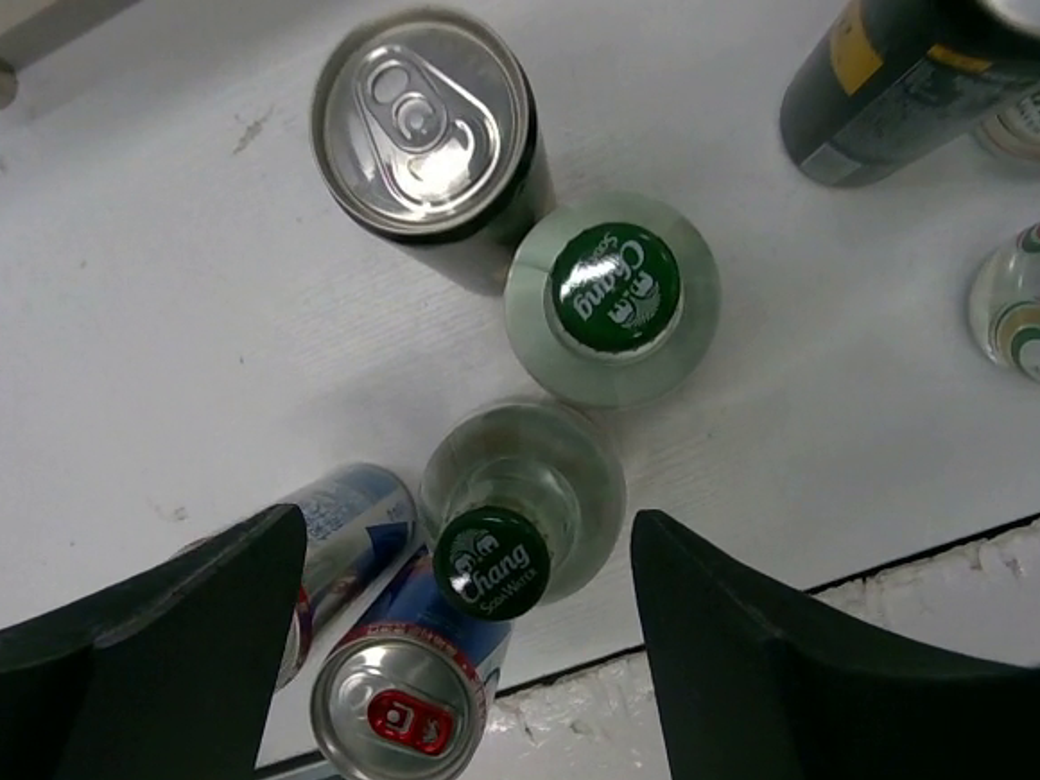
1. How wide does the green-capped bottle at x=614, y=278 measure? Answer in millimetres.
58 millimetres.
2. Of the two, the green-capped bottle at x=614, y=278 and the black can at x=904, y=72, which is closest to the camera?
The green-capped bottle.
